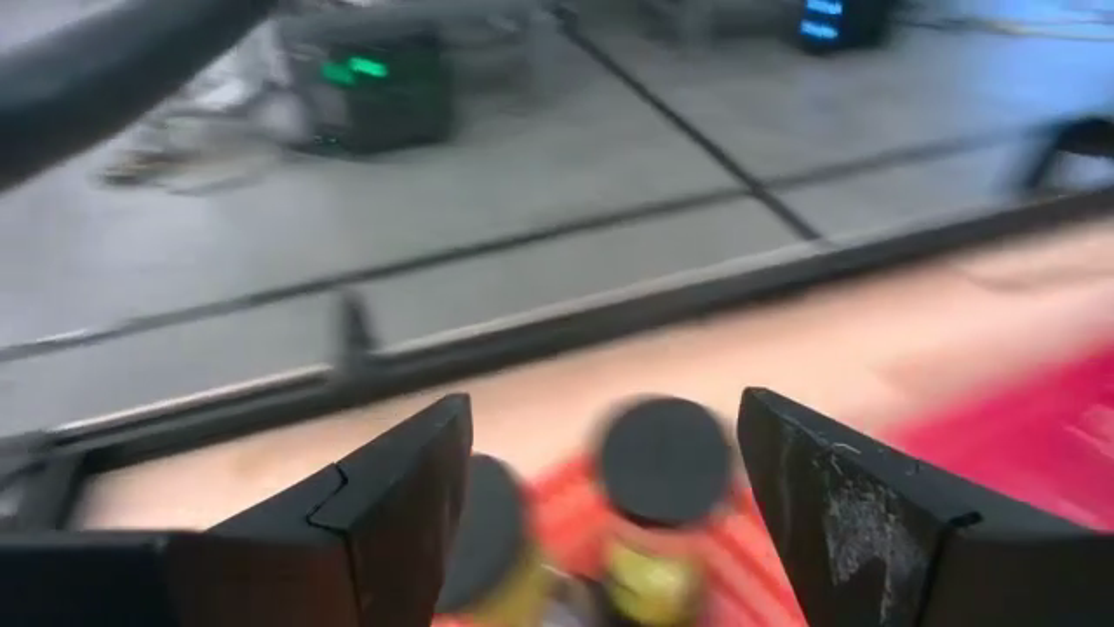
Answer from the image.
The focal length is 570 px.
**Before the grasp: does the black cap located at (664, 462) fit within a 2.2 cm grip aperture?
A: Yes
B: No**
B

